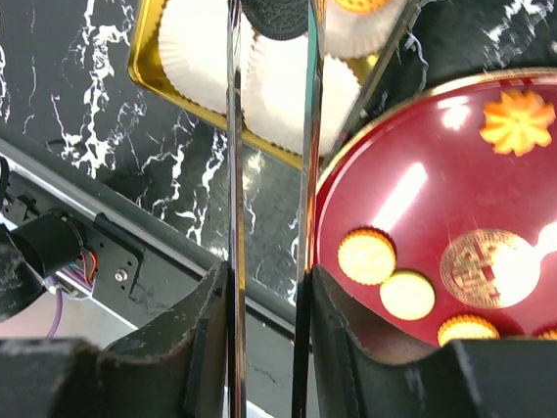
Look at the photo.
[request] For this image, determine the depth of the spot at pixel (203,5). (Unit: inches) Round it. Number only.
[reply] 12
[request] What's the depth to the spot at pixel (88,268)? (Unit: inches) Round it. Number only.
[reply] 18
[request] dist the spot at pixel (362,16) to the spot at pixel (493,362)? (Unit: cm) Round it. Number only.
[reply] 28
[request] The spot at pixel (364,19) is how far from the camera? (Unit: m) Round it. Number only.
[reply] 0.27
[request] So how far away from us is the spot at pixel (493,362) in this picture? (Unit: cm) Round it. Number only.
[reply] 3
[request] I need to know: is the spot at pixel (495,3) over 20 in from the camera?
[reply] No.
